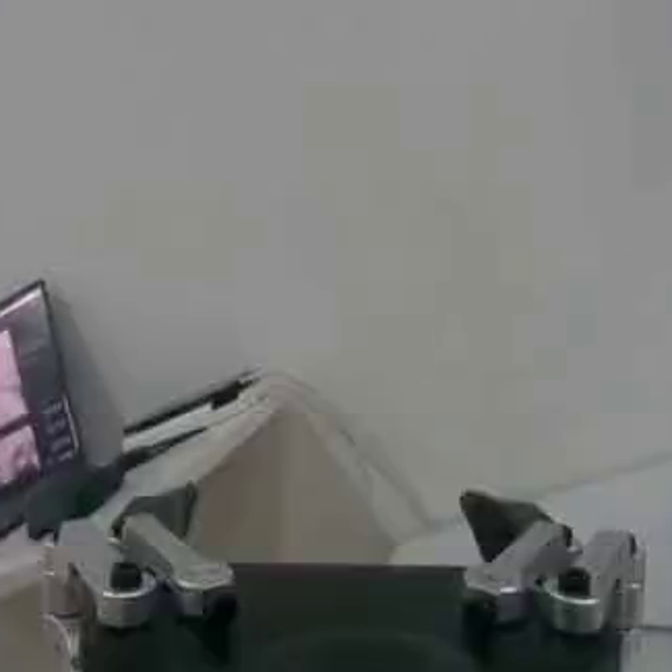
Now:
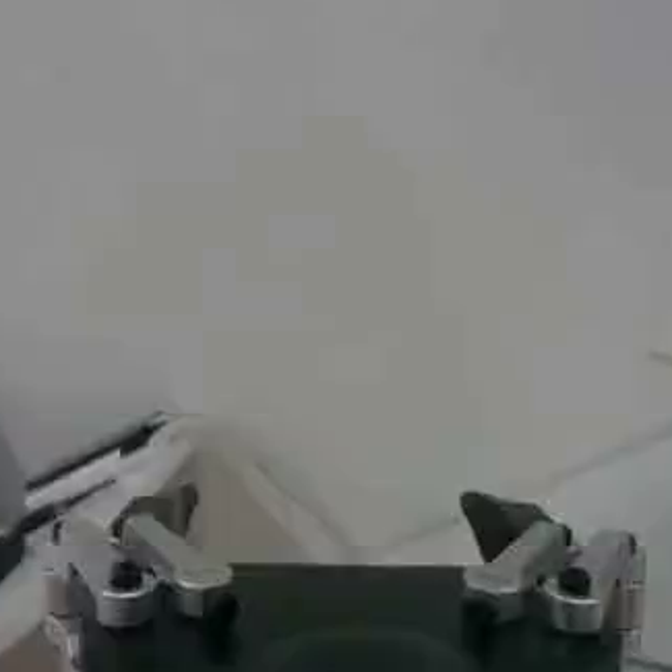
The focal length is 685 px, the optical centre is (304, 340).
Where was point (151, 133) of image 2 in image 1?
[260, 106]
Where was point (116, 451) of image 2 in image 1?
[209, 404]
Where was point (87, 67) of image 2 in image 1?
[205, 41]
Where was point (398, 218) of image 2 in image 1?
[493, 195]
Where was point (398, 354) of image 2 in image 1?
[484, 330]
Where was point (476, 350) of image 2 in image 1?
[563, 331]
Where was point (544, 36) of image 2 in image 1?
[658, 16]
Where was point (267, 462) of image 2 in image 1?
[349, 426]
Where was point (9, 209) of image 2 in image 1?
[125, 174]
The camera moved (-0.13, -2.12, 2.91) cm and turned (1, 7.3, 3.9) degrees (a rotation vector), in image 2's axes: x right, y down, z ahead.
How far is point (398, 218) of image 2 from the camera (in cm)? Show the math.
Match in image 1: (493, 195)
Lens distortion: small
With the camera's turn undone = (493, 195) rotated by (-1, -7.3, -3.9) degrees = (392, 202)
Shift in y = 202 - 218 = -16 px
Pixels from centre = 202 - 340 = -138 px
Depth = (focal length × move down - pixels from centre × move ahead) / shift = (685 × (-2.12) - (-138) × 2.91) / (-16) = (-1452.2 - (-401.58)) / (-16) = -1050.62 / (-16) = 65.7 cm
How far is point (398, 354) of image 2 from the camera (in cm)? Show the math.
Match in image 1: (484, 330)
Lens distortion: small
With the camera's turn undone = (484, 330) rotated by (-1, -7.3, -3.9) degrees = (393, 333)
Shift in y = 333 - 354 = -21 px
Pixels from centre = 333 - 340 = -7 px
Depth = (focal length × move down - pixels from centre × move ahead) / shift = (685 × (-2.12) - (-7) × 2.91) / (-21) = (-1452.2 - (-20.37)) / (-21) = -1431.83 / (-21) = 68.2 cm
